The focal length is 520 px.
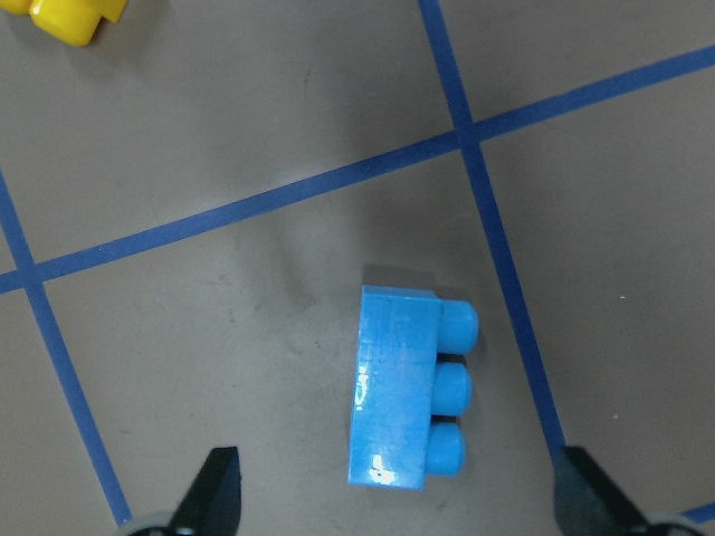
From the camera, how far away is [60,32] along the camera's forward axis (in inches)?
9.34

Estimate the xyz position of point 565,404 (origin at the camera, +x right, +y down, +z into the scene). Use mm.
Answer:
(111, 73, 280)

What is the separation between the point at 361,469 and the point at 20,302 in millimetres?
198

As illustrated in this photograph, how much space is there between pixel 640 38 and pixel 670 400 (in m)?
0.190

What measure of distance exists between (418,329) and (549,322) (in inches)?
3.12

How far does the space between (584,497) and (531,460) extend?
171mm

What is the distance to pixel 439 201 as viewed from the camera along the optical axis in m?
0.268

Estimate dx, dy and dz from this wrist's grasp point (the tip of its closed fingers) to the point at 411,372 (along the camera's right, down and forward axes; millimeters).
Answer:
(12, -9, 86)

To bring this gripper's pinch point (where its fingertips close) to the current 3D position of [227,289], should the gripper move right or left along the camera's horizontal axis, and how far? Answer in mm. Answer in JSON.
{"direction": "left", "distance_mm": 83}

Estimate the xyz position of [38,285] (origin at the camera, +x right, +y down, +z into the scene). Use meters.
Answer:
(-0.170, 0.008, 0.272)

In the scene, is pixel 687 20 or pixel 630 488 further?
pixel 630 488

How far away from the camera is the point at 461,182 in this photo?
26.7cm

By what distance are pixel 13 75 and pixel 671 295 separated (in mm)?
358

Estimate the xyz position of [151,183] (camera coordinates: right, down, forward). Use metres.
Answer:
(-0.108, -0.045, 0.267)

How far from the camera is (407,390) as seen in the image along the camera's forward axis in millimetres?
248

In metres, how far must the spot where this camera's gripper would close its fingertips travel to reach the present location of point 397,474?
0.101

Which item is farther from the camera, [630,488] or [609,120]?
[630,488]

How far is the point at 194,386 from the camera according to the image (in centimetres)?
27.9

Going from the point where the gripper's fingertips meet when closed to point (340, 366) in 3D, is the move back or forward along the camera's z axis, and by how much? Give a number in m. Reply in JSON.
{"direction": "forward", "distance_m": 0.118}

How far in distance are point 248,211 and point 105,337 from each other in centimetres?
10.2

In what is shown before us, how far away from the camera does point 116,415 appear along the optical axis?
0.281 m

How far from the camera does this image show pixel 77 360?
0.277m

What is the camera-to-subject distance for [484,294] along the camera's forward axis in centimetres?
27.4

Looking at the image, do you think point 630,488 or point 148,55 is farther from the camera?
point 630,488

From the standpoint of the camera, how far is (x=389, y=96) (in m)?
0.262
